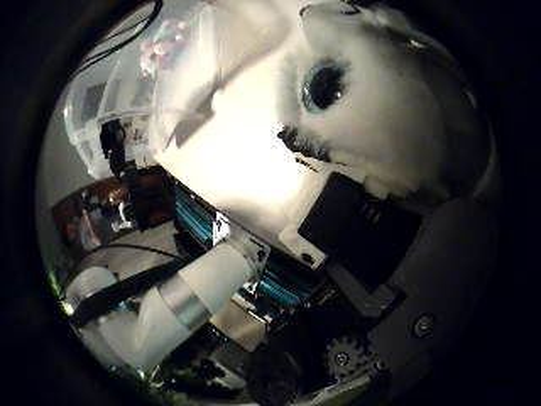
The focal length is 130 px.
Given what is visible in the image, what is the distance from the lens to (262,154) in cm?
12.1

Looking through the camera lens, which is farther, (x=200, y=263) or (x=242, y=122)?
(x=200, y=263)

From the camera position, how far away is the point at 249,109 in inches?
4.44

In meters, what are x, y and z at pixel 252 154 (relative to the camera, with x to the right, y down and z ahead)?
(-0.016, -0.046, 0.127)

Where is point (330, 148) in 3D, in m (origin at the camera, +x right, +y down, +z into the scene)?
(0.049, -0.040, 0.089)

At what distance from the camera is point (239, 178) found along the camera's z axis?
145mm

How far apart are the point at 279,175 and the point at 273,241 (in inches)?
3.05

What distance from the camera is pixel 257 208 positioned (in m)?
0.14

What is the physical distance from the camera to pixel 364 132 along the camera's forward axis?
73 millimetres

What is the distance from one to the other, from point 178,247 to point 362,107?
6.082 feet

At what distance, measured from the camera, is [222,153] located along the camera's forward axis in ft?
0.48

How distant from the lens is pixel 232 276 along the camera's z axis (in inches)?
7.63

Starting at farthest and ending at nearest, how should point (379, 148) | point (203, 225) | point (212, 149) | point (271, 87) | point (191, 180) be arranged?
1. point (203, 225)
2. point (191, 180)
3. point (212, 149)
4. point (271, 87)
5. point (379, 148)

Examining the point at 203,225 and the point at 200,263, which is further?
the point at 203,225

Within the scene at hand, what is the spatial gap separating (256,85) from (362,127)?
10.7 cm

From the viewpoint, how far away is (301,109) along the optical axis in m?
0.09

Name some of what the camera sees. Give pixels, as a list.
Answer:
- white plush toy (381, 102)
- clear plastic container (181, 76)

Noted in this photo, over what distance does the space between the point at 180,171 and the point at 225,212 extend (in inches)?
5.59
